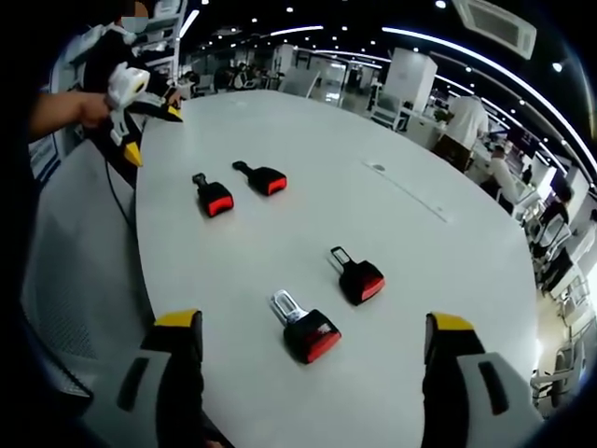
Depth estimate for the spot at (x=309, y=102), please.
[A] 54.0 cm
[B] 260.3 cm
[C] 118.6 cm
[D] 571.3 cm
[C] 118.6 cm
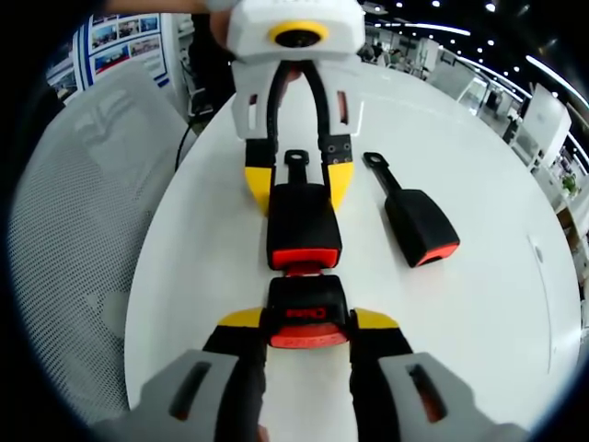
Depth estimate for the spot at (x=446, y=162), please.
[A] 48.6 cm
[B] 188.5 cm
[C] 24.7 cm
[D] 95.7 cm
[C] 24.7 cm
